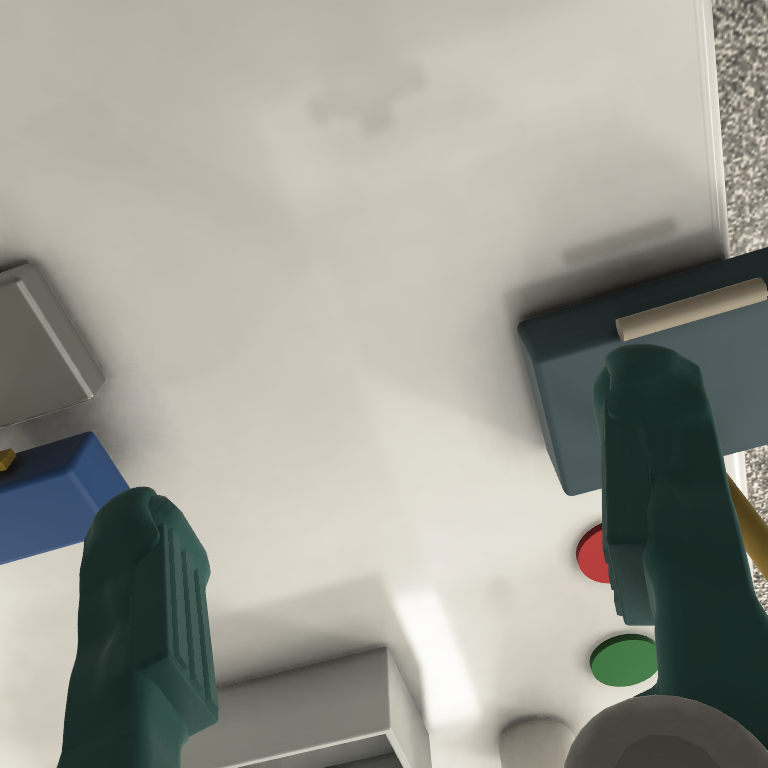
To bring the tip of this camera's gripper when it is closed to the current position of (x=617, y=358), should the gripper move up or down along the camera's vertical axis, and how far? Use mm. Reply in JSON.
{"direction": "up", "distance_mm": 19}

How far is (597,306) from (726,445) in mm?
108

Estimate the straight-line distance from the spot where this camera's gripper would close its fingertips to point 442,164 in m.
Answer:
0.269

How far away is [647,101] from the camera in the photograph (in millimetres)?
344

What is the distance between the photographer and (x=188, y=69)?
33.0 cm

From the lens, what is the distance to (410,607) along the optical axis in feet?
1.693

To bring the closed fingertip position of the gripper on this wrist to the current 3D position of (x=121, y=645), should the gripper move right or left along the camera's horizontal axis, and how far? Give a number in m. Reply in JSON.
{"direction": "left", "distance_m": 0.036}

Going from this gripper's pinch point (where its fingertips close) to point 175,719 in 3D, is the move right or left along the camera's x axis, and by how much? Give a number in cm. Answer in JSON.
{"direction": "left", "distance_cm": 2.9}

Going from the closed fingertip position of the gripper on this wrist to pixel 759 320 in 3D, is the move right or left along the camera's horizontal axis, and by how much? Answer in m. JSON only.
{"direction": "right", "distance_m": 0.191}

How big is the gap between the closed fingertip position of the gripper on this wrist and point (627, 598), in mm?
48

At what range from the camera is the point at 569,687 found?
0.568 metres

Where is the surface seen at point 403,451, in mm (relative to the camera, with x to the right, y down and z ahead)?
(13, 44, 445)

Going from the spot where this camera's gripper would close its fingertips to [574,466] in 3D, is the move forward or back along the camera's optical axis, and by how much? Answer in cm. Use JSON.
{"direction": "forward", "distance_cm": 27.1}

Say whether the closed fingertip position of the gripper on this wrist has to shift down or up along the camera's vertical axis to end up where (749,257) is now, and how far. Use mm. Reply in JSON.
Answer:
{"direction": "up", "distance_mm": 84}

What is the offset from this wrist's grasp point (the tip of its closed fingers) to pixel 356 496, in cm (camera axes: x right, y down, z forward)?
(-1.9, 6.1, 34.0)

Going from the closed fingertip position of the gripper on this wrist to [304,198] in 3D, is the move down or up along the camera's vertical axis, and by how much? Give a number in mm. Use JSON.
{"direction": "up", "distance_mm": 113}

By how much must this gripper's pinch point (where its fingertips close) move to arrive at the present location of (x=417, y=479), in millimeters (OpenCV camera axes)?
(22, 49, 334)

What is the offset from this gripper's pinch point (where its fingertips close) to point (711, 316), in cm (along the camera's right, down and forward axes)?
(16.6, -4.9, 22.6)

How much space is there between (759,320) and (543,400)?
0.115 m

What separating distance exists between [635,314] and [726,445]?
0.355 feet
